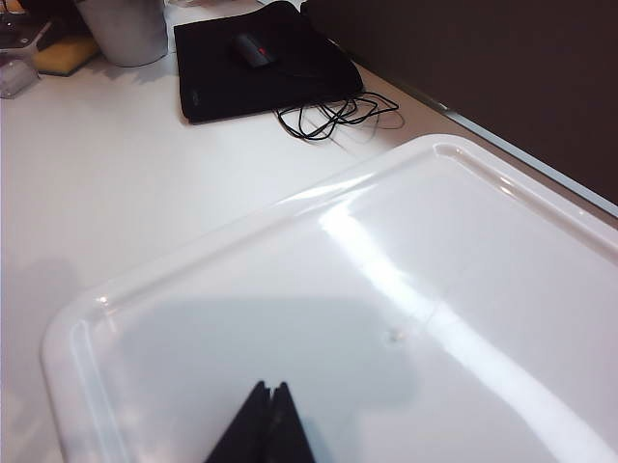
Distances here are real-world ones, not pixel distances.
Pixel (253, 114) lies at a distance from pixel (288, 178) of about 168 millimeters.
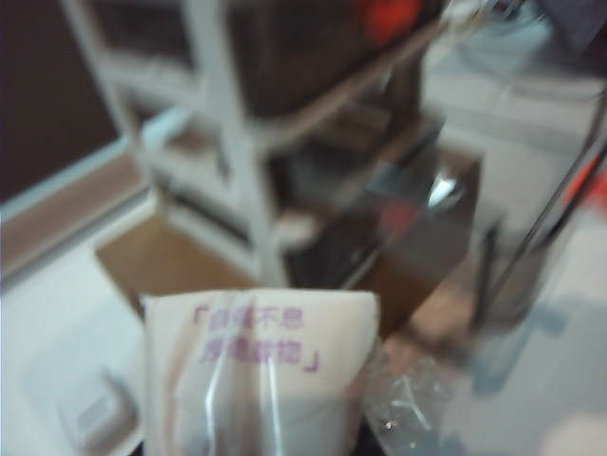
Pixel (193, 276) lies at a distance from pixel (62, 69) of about 405 millimeters.
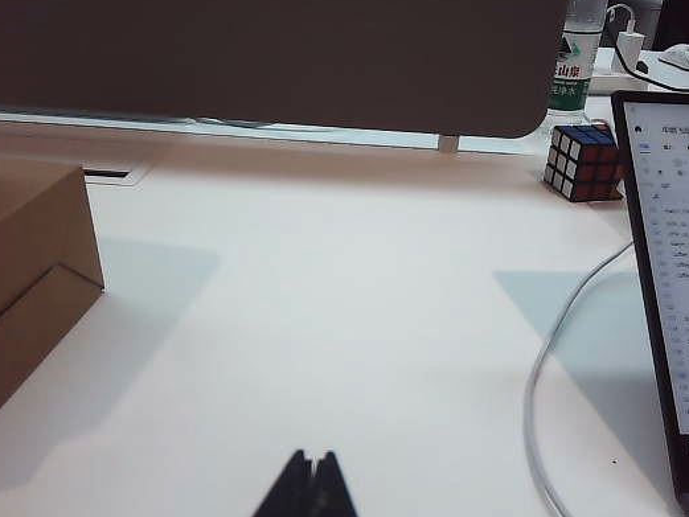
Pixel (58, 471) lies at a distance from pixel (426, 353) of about 204 millimeters.
